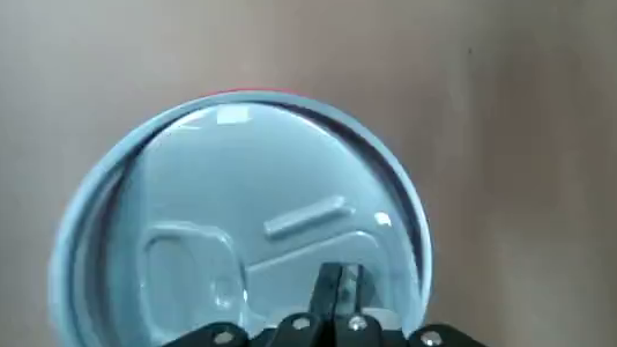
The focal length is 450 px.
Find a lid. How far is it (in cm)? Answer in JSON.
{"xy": [215, 226], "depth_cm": 18.5}
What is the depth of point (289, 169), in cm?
18.2
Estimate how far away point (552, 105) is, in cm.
48.3
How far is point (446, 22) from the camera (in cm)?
45.9
